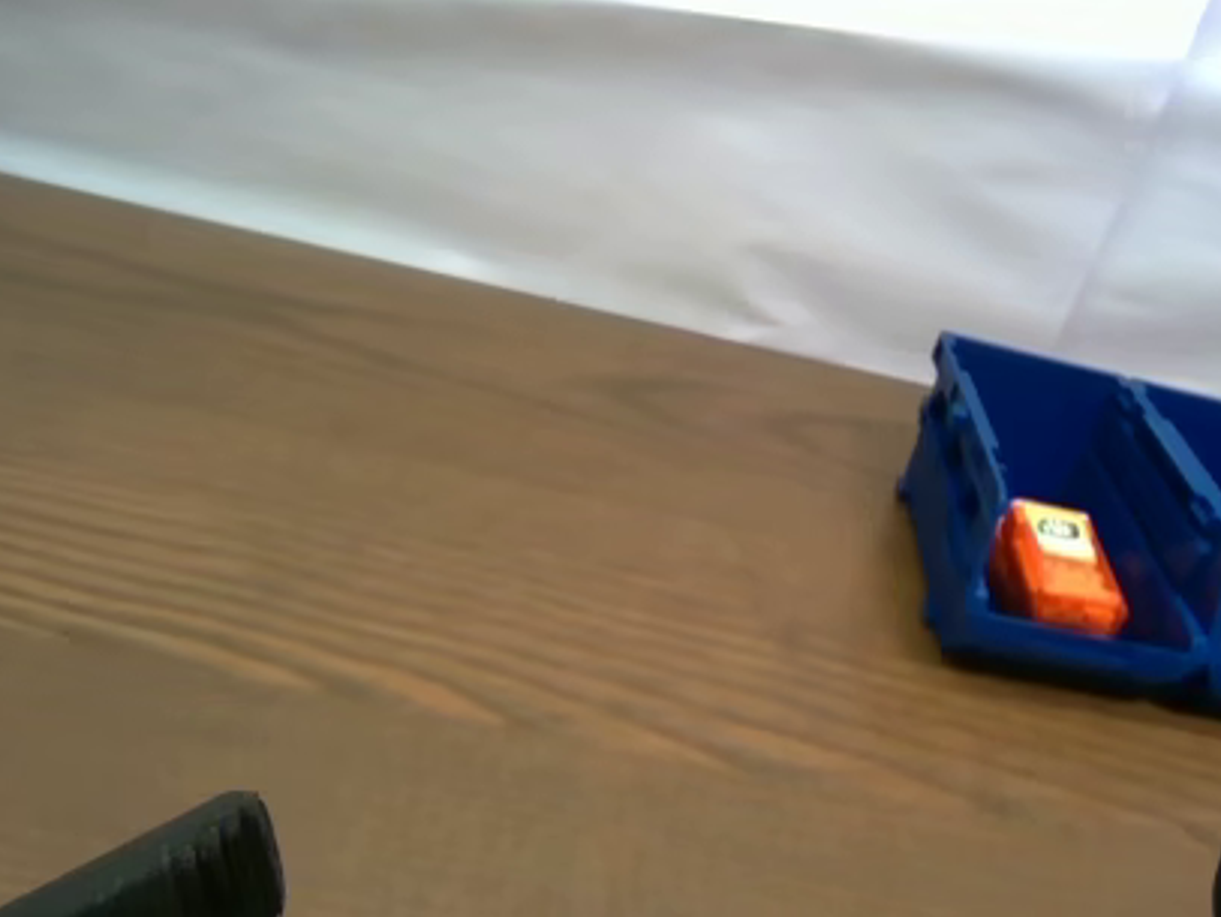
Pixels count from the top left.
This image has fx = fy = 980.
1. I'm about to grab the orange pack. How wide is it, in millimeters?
48 millimetres, roughly.
